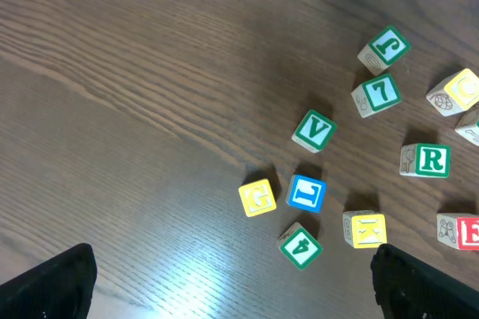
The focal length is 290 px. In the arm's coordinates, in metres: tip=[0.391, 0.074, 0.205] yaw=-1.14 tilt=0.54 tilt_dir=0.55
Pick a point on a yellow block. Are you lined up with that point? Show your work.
Yellow block: pixel (255, 191)
Going straight down, the gripper lands at: (242, 209)
Offset right in the image ≈ 0.012 m
Offset up in the image ≈ 0.017 m
Image right, in the arm's axes = (cos(yaw), sin(yaw)) = (cos(-1.14), sin(-1.14)) = (0.418, -0.909)
Image up, in the arm's axes = (-sin(yaw), cos(yaw)) = (0.909, 0.418)
Move = offset right * image right + offset up * image up = 0.012 * (0.418, -0.909) + 0.017 * (0.909, 0.418) = (0.020, -0.004) m
Target = tip + move = (0.391, 0.074) + (0.020, -0.004) = (0.411, 0.070) m
Length of the move = sqrt(0.020^2 + (-0.004)^2) = 0.02040 m
Lined up (within 0.02 m)? 0.02040 >= 0.02, so no
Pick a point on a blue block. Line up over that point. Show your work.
Blue block: pixel (306, 191)
Going straight down, the gripper lands at: (242, 209)
Offset right in the image ≈ 0.060 m
Offset up in the image ≈ 0.019 m
Image right, in the arm's axes = (cos(yaw), sin(yaw)) = (cos(-1.14), sin(-1.14)) = (0.418, -0.909)
Image up, in the arm's axes = (-sin(yaw), cos(yaw)) = (0.909, 0.418)
Move = offset right * image right + offset up * image up = 0.060 * (0.418, -0.909) + 0.019 * (0.909, 0.418) = (0.042, -0.047) m
Target = tip + move = (0.391, 0.074) + (0.042, -0.047) = (0.433, 0.027) m
Length of the move = sqrt(0.042^2 + (-0.047)^2) = 0.063 m
Lined up to begin with (within 0.02 m)? 0.063 >= 0.02, so no
